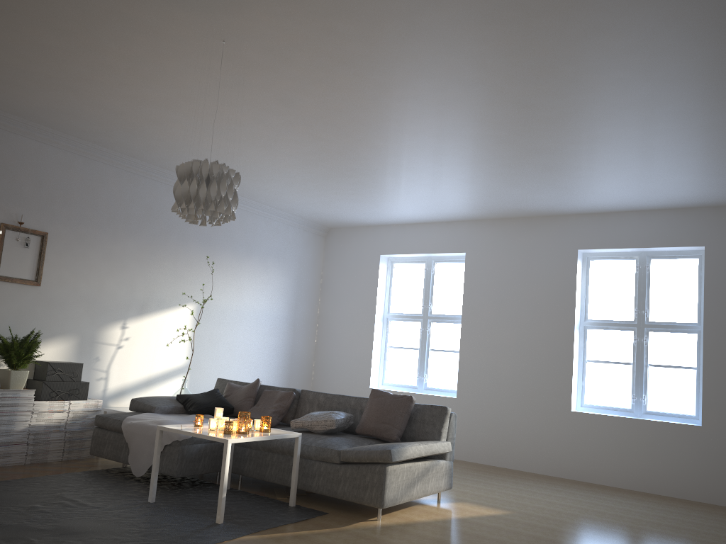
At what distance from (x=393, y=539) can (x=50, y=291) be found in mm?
3655

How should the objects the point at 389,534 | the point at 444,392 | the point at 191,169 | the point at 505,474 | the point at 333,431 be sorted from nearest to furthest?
the point at 191,169, the point at 389,534, the point at 333,431, the point at 505,474, the point at 444,392

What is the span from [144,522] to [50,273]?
107 inches

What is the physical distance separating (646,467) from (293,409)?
345 centimetres

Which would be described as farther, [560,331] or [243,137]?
[560,331]

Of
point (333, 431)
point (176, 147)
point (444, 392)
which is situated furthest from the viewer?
point (444, 392)

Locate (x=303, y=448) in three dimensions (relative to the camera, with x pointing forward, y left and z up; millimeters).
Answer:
(4531, 432, -1198)

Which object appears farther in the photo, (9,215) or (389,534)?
(9,215)

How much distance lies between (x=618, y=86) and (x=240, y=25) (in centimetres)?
221

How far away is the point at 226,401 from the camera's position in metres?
5.66

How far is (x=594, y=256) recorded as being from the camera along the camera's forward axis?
6842 millimetres

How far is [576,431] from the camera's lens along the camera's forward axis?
21.3 feet

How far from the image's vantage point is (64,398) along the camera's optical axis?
530 cm

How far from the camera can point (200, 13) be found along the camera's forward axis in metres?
3.30

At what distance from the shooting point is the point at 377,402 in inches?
198

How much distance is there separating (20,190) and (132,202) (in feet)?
3.55

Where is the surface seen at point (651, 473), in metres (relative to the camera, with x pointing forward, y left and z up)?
(6.05, -2.77, -1.85)

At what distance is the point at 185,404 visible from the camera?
18.2 feet

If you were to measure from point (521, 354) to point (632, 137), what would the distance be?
3043 millimetres

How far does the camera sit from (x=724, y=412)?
5787 millimetres

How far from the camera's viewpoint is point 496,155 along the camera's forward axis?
5121 millimetres

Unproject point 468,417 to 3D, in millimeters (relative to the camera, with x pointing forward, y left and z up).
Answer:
(7158, -1207, -1546)

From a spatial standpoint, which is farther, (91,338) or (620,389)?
(620,389)
